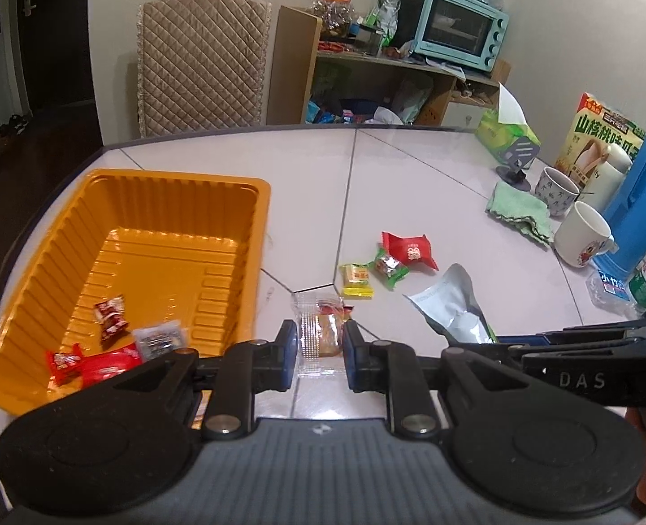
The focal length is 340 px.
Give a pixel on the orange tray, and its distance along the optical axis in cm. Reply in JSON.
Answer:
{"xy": [150, 178], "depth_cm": 31.4}

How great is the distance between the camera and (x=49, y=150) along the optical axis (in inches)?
62.28

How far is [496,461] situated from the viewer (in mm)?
45

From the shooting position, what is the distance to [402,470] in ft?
0.160

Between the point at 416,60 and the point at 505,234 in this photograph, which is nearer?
the point at 505,234

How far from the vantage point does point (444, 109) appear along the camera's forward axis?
1176mm

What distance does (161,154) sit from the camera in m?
0.461

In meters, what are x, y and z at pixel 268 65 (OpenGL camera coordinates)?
(-0.223, 0.805, -1.187)

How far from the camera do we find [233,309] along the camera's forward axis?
0.884 ft

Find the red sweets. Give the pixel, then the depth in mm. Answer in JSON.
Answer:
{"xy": [92, 361], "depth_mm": 209}

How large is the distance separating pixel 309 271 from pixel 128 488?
0.320m

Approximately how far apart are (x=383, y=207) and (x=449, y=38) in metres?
1.066

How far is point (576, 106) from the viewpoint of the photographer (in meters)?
0.848

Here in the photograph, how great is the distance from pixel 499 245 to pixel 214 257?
1.287 feet

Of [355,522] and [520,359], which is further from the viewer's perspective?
[520,359]

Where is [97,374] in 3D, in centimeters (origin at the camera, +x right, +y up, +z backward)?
(-17.2, -8.8, -20.3)

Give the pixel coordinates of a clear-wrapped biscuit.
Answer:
(321, 328)

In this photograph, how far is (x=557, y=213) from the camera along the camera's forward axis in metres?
0.525

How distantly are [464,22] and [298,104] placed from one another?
2.576 ft

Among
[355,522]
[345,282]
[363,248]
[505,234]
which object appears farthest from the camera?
[505,234]
